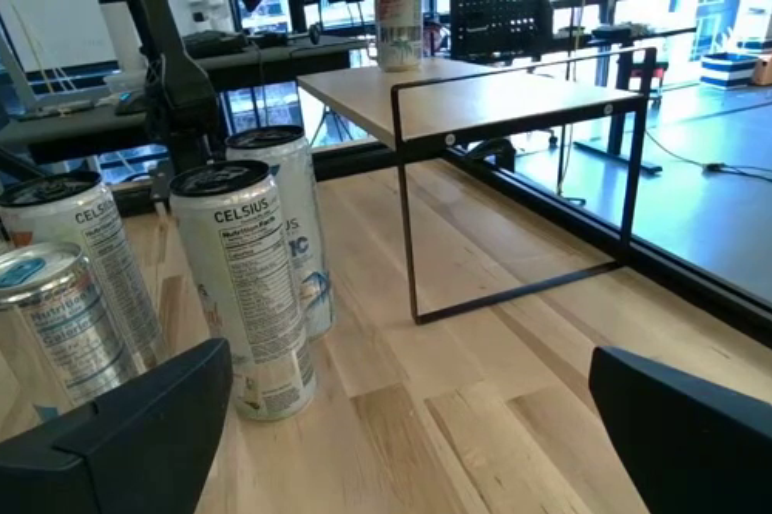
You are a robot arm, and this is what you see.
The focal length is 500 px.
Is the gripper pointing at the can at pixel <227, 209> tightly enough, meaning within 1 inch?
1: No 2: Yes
1
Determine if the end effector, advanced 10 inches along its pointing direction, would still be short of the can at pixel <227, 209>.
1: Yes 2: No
2
